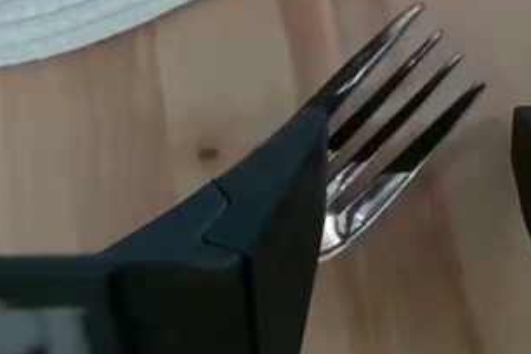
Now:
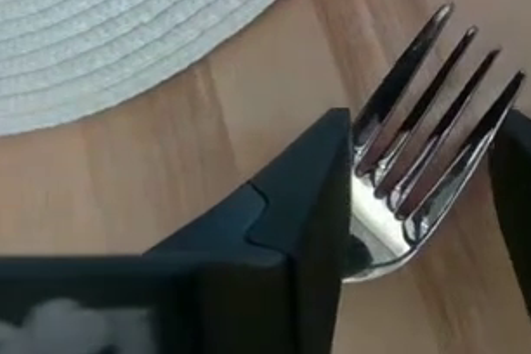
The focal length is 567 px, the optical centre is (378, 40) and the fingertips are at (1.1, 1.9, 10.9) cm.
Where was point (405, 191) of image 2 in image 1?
[341, 186]
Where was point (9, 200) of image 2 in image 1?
out of view
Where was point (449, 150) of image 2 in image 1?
[393, 149]
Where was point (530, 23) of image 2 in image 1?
[491, 32]
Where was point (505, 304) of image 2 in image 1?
[427, 308]
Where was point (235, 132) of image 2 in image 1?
[171, 105]
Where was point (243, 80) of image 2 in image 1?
[187, 51]
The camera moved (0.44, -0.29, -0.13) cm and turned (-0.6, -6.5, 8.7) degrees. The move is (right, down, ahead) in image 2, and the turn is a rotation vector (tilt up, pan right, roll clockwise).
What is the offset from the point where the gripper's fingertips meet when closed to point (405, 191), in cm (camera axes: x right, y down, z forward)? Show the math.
Same point in image 1: (341, 186)
Lens distortion: small
With the camera's turn undone = (341, 186) rotated by (0.6, 6.5, -8.7) degrees = (427, 179)
Disparity in x = 427 - 405 = 22 px
Pixels from centre = 427 - 378 = 49 px
Depth = (focal length * move right - pixels from centre * move ahead) / disparity = (567 * 0.44 - 49 * (-0.13)) / 22 = (249.48 - (-6.37)) / 22 = 255.85 / 22 = 11.6 cm
Right of the camera = (x - centre x) * depth / focal length = (405 - 378) * 11.6 / 567 = 0.6 cm
Down from the camera = (y - centre y) * depth / focal length = (191 - 40) * 11.6 / 567 = 3.1 cm
Offset = (right, down, depth) - fingertips = (0.6, 3.1, 11.6) - (1.1, 1.9, 10.9) = (-0.5, 1.2, 0.7) cm
Between the fingers? maybe
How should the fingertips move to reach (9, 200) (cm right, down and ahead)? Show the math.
Same point in image 1: out of view, so can't triangulate
Depth ~ 15.7 cm
Right of the camera ~ -10.4 cm
Down from the camera ~ 4.5 cm
Offset = (right, down, depth) - fingertips = (-10.4, 4.5, 15.7) - (1.1, 1.9, 10.9) = (-11.5, 2.6, 4.8) cm
Between the fingers? no
